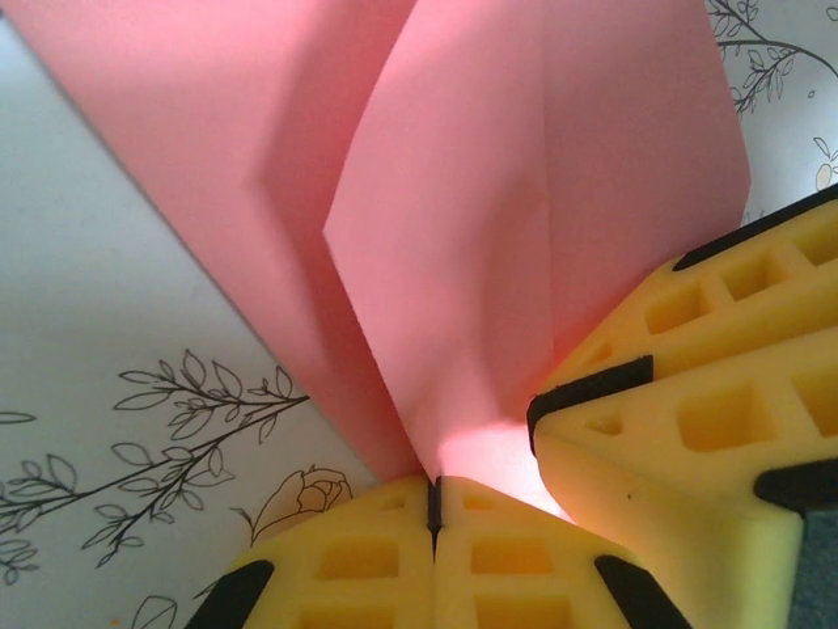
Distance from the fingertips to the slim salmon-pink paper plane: 5.6 centimetres.
